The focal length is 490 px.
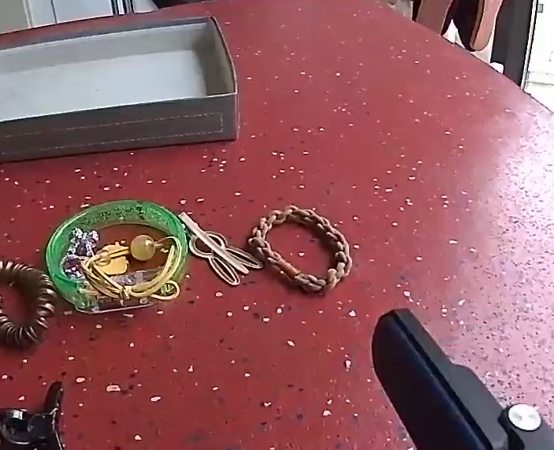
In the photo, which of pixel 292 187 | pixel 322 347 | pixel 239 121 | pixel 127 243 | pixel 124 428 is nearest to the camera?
pixel 124 428

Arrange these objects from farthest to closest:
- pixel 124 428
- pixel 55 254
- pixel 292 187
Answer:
1. pixel 292 187
2. pixel 55 254
3. pixel 124 428

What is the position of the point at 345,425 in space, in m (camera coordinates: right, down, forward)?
(0.030, 0.077, 0.177)

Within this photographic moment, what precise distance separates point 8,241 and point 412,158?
0.251 m

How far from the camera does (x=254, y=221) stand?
10.24 inches

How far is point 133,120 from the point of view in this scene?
12.19 inches

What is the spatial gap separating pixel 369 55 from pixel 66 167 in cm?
27.9

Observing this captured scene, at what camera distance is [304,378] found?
19.2cm

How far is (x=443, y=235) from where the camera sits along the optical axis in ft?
0.820

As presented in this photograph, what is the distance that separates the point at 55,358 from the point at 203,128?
18.7 centimetres

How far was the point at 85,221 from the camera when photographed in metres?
0.245

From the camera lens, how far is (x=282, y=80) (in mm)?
382

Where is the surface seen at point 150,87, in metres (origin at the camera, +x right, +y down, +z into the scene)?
(-0.101, -0.112, 0.374)

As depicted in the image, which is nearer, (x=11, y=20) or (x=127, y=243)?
(x=127, y=243)

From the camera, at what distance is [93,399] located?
181 mm

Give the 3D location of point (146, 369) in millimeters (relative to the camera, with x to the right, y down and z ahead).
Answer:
(-53, 62, 194)

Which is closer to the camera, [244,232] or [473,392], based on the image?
[473,392]

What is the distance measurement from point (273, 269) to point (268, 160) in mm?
91

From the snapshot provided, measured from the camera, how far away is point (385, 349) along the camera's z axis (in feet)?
0.360

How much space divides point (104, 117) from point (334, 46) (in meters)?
0.233

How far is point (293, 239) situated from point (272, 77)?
0.608 ft

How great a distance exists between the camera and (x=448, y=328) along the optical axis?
20.8 cm

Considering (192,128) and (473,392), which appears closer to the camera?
(473,392)
